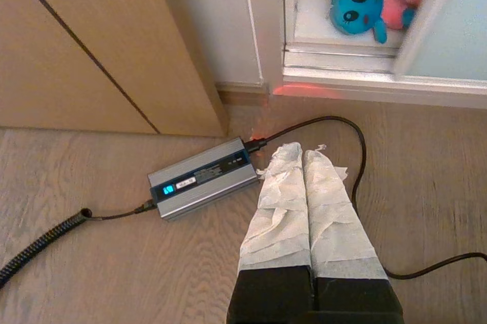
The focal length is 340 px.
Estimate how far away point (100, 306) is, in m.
0.701
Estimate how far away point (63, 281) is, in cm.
72.1
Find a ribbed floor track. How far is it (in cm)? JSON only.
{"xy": [338, 58], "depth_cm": 77.7}
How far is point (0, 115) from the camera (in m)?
0.759
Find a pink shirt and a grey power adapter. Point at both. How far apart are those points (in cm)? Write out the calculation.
Pink shirt: pixel (393, 9), depth ≈ 72.5 cm
Grey power adapter: pixel (203, 177), depth ≈ 71.9 cm
Offset in the image plane ≈ 55.2 cm
Depth offset = 72.5 − 71.9 = 0.6 cm
Distance = √(offset in the image plane² + depth offset²) = √(55.2² + 0.6²) = 55.2 cm
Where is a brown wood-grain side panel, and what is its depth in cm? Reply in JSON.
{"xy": [41, 58], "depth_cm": 53.6}
